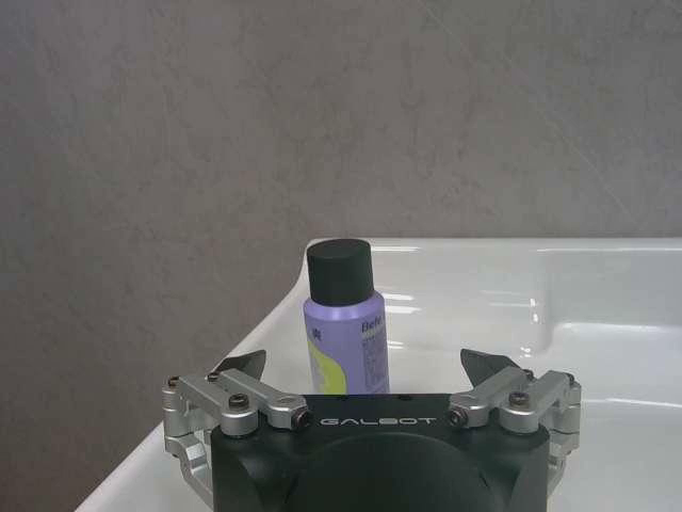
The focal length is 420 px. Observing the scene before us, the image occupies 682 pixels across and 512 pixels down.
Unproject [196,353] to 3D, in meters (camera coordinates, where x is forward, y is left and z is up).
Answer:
(0.541, 0.188, -0.119)

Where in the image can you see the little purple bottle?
(344, 320)

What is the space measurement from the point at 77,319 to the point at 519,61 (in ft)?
2.03

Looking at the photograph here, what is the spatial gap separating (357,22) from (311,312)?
260 mm

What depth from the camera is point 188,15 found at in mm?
387

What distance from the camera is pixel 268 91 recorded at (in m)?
0.39

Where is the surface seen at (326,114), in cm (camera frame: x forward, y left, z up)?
(38.0, 1.4, 13.3)

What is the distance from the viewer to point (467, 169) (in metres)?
0.36

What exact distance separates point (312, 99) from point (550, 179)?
8.49 inches

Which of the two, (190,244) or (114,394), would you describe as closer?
(190,244)

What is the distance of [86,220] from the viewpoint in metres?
0.52

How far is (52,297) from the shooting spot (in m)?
0.58

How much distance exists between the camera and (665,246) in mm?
317

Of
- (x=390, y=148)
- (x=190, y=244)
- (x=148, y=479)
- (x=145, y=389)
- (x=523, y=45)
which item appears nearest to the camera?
(x=148, y=479)

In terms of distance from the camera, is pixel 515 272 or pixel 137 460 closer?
pixel 137 460

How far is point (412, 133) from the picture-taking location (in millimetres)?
363

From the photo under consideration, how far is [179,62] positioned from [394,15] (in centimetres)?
21.3

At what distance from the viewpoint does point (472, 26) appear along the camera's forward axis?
32.1 cm
